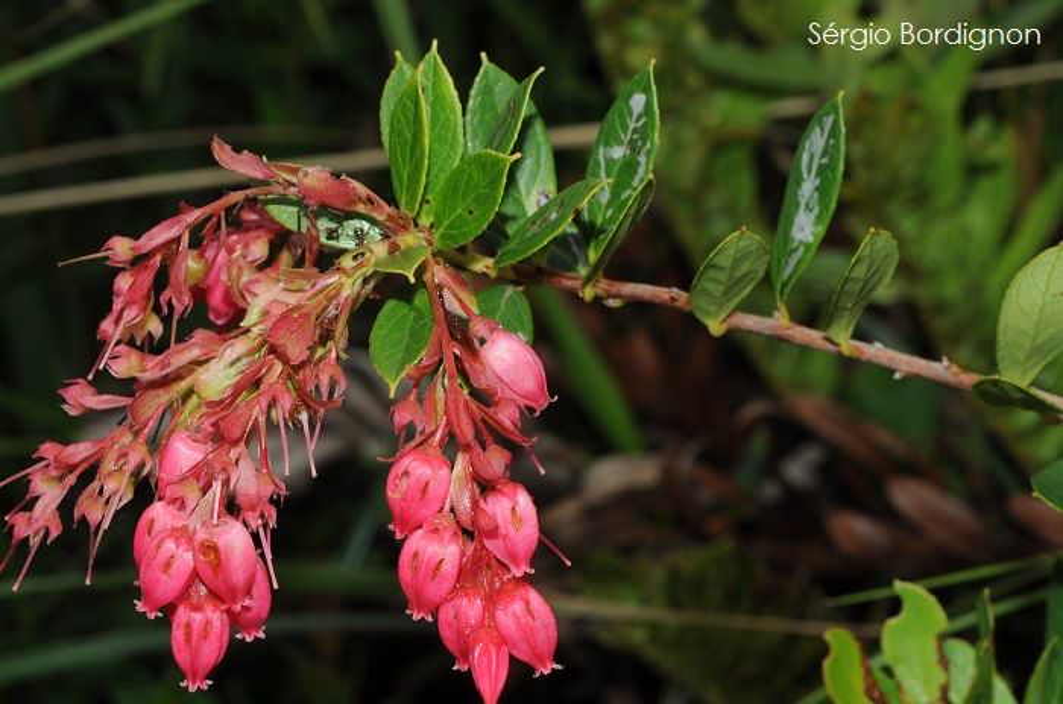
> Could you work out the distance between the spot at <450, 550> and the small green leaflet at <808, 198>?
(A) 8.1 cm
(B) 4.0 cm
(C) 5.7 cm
(C) 5.7 cm
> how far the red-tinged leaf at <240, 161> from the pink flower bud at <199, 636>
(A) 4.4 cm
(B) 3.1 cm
(A) 4.4 cm
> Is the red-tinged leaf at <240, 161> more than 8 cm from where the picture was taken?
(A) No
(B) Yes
(B) Yes
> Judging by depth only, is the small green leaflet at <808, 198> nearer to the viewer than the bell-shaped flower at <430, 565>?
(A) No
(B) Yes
(A) No
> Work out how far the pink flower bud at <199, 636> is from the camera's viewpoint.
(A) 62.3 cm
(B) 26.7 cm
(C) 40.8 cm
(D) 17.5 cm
(D) 17.5 cm
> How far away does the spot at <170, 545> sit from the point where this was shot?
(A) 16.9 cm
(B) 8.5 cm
(A) 16.9 cm
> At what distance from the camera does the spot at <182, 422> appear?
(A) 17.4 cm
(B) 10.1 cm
(A) 17.4 cm
